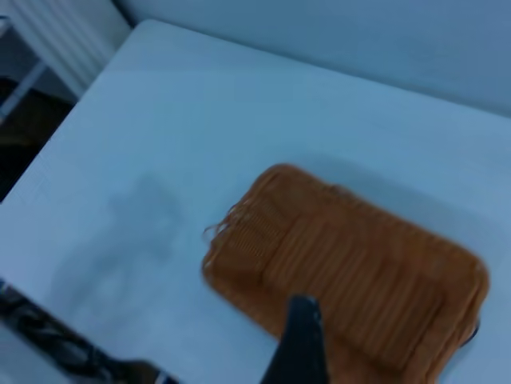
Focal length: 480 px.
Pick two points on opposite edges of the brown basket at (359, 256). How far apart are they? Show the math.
Actual size ≈ 31.8 cm
Edges: (215, 225), (459, 345)
Size in the image = √((459 - 215)² + (345 - 225)²) = 272 px
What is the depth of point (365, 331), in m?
0.612
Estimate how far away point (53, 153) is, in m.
0.958
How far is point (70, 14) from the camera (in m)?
0.984
